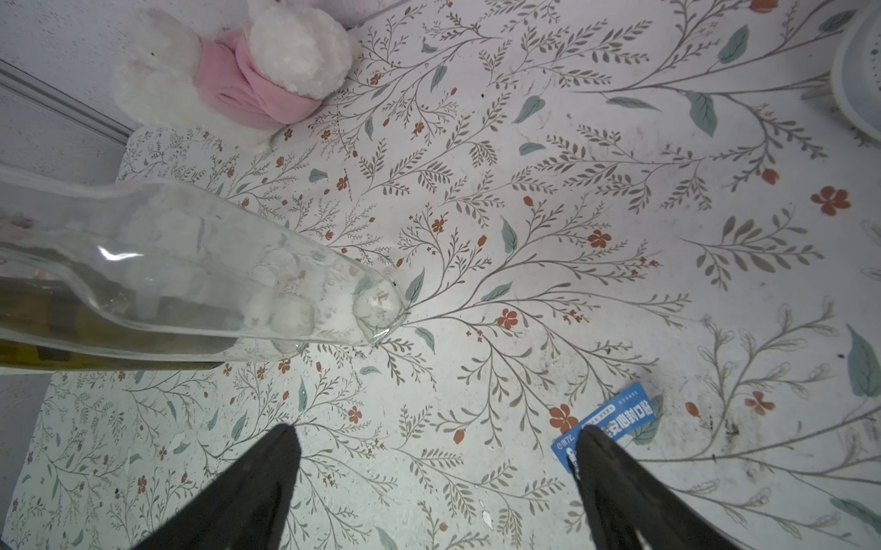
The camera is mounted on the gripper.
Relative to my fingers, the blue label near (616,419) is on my right.
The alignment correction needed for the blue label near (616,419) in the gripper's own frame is 12.0 centimetres to the right and 9.1 centimetres down.
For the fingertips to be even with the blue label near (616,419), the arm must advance 8.3 centimetres.
